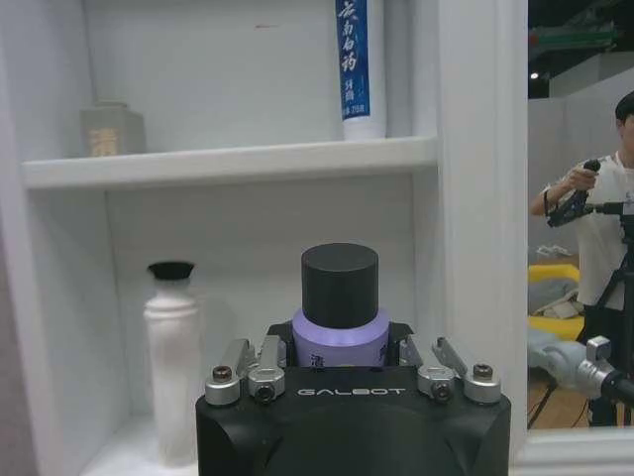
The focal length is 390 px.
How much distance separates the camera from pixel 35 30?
10.58 inches

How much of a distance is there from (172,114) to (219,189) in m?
0.07

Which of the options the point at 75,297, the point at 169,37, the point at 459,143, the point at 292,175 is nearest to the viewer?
the point at 459,143

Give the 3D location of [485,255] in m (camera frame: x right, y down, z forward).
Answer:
(0.104, 0.008, 0.241)

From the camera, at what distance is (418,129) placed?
11.59 inches

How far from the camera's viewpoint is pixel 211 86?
333 mm

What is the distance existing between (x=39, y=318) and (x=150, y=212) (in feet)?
0.41

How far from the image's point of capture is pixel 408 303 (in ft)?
1.15

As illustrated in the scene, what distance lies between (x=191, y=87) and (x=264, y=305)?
0.20 metres

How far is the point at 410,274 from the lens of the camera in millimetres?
348

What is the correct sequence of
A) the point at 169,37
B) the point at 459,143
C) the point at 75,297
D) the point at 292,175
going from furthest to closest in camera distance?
1. the point at 169,37
2. the point at 75,297
3. the point at 292,175
4. the point at 459,143

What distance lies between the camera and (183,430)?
291mm

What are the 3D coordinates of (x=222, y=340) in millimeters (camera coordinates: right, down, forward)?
(-89, 92, 363)

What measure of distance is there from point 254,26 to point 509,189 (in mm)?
243

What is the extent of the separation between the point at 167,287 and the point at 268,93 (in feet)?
0.59

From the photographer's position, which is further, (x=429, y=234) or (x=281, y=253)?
(x=281, y=253)

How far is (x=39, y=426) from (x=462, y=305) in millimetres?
298

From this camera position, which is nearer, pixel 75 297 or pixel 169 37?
pixel 75 297

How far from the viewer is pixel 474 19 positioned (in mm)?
229

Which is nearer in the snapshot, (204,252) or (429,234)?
(429,234)

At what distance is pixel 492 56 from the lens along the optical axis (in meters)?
0.23

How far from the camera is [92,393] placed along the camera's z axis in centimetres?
30.7

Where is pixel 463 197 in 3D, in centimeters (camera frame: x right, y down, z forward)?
(8.9, -2.7, 23.9)
